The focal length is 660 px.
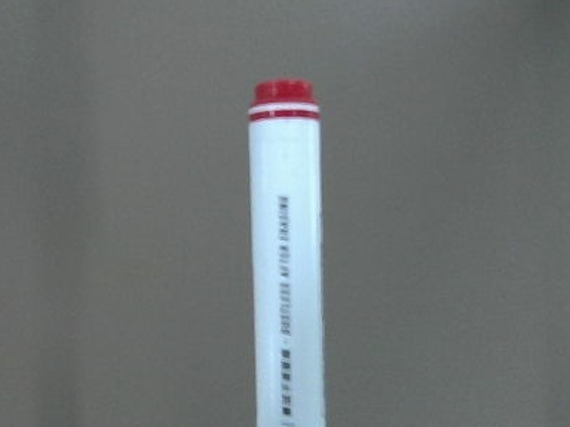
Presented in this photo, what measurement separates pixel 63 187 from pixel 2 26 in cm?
7.4

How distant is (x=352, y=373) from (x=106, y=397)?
0.109 meters

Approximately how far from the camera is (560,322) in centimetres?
31.2

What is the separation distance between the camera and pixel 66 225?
0.279m

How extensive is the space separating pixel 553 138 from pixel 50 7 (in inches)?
9.17

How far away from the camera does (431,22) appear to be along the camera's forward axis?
30.5cm

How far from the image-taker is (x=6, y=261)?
275 mm

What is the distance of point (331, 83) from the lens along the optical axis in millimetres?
298

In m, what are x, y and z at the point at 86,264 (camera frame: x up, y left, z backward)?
(-0.022, 0.086, -0.280)

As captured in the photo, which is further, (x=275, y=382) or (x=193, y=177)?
(x=193, y=177)

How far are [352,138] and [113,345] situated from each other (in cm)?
13.9

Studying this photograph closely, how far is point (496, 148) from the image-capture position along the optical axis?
1.013 ft

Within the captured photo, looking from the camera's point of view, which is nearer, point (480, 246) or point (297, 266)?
point (297, 266)

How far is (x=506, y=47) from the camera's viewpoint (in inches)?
12.23

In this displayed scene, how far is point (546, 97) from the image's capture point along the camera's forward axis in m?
0.313

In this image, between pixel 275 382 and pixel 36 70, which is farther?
pixel 36 70

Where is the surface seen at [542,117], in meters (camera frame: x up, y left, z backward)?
(0.044, -0.118, -0.312)

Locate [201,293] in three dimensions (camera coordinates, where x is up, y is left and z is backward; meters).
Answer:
(-0.035, 0.037, -0.288)

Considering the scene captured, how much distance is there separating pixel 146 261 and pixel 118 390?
5.7cm

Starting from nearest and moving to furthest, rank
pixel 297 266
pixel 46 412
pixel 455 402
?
1. pixel 297 266
2. pixel 46 412
3. pixel 455 402

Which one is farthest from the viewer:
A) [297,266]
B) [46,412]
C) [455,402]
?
[455,402]

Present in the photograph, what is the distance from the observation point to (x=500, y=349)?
30.7 cm

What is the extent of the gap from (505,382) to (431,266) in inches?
2.49
